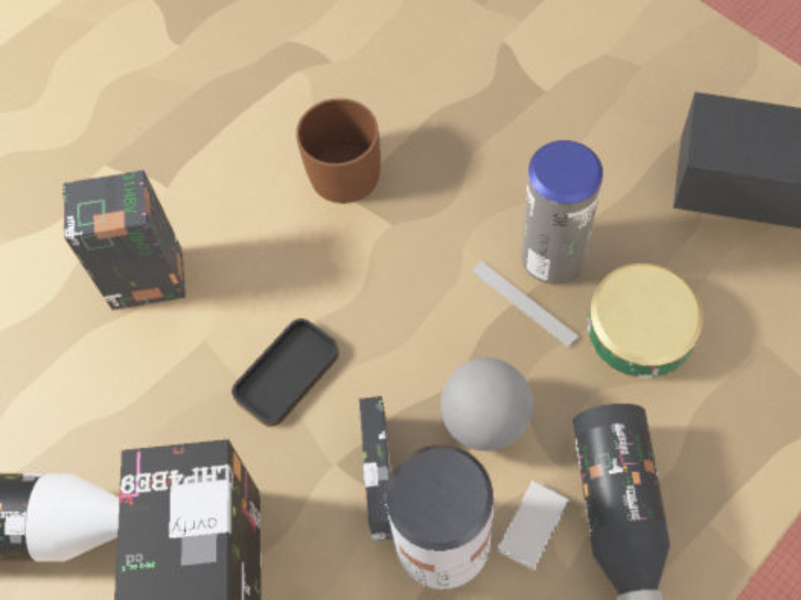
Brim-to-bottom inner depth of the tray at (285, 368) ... 0.9 centimeters
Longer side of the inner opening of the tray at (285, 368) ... 7.7 centimeters
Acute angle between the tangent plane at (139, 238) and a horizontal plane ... 90°
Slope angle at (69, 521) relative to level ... 33°
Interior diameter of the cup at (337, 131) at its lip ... 6.1 centimeters
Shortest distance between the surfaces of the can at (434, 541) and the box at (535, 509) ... 0.5 centimeters
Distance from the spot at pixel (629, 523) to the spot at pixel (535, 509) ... 7.7 centimeters
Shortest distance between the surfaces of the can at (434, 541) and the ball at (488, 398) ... 3.0 centimeters
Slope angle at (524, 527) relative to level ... 0°
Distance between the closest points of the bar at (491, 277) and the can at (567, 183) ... 1.6 centimeters
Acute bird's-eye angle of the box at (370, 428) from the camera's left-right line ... 85°
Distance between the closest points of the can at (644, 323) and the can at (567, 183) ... 2.4 centimeters
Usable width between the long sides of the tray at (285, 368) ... 4.0 centimeters
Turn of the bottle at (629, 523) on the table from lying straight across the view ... 86°
